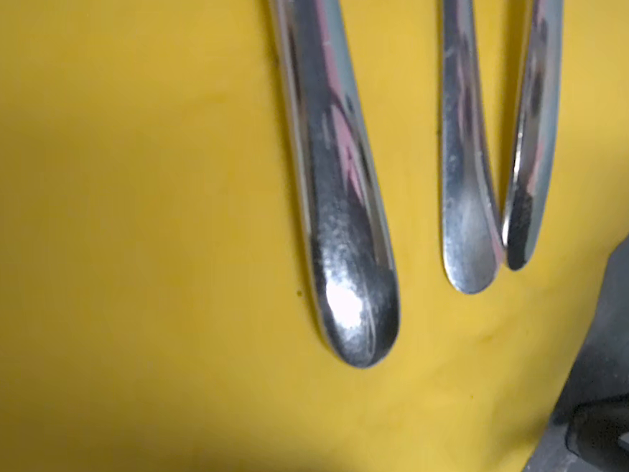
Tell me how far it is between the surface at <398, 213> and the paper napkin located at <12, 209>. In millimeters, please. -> About 58 millimeters.
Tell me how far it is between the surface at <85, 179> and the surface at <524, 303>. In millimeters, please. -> About 98 millimeters.
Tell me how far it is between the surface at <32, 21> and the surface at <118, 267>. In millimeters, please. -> About 27 millimeters.
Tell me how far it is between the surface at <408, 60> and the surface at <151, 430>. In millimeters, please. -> About 69 millimeters.
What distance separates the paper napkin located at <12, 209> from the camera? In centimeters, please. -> About 6.0 centimeters.
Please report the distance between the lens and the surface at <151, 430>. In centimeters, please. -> About 7.2 centimeters.
